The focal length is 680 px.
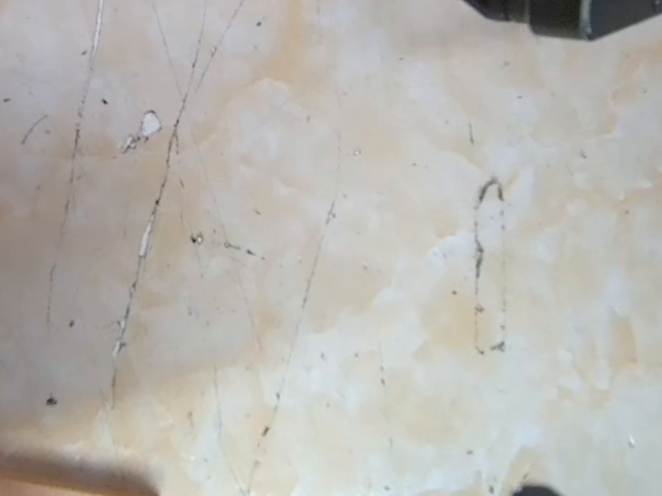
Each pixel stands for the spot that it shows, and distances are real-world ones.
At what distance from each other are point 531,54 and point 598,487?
146mm

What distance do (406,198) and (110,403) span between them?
4.62 inches

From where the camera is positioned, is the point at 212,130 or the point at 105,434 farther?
the point at 212,130

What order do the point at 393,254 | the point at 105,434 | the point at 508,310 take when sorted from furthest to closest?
the point at 508,310 > the point at 393,254 > the point at 105,434

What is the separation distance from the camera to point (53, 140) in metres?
0.18

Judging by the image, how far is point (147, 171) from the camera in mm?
195

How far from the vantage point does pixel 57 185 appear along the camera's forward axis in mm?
181

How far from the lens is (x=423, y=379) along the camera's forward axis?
0.24 m

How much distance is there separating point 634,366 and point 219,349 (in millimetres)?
163

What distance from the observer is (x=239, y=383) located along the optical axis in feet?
0.68

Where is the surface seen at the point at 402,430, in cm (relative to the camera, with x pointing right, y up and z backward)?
(1.9, -5.2, -23.5)

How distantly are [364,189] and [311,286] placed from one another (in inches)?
1.44

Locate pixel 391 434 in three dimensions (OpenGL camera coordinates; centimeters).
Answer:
(1.6, -5.3, -23.3)

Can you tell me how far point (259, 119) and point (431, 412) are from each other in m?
0.10

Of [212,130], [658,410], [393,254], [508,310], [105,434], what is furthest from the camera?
[658,410]

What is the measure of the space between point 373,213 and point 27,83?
0.12 m

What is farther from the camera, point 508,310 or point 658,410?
point 658,410

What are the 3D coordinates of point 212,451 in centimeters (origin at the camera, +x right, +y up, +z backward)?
(-3.5, -5.4, -20.1)

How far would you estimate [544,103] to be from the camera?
0.28 m

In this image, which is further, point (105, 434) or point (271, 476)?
point (271, 476)

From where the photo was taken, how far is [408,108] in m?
0.25

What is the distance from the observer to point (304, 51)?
0.747ft

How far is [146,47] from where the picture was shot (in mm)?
198
